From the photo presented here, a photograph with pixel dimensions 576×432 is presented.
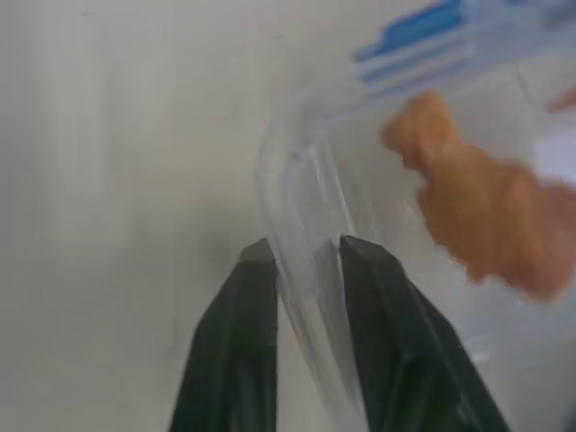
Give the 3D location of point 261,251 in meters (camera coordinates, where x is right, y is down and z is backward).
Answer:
(-0.006, 0.008, -0.084)

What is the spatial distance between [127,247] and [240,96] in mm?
65

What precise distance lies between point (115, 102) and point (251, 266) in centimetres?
8.4

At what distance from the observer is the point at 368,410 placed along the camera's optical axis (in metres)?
0.071

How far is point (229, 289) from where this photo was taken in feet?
0.231

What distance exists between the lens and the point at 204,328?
0.217 feet

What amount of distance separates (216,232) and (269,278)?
0.049 m

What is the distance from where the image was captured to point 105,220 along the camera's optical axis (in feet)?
0.375

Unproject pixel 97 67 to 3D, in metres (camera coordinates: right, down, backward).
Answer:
(-0.065, -0.051, -0.119)

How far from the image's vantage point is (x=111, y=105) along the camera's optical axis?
0.119 metres

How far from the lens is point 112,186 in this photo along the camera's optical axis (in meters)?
0.116

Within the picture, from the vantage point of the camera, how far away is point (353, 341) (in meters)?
0.081

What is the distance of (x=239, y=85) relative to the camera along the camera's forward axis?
128 millimetres

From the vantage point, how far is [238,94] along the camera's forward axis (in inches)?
5.00

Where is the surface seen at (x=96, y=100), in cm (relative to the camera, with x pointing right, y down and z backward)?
(-6.4, -3.9, -11.8)
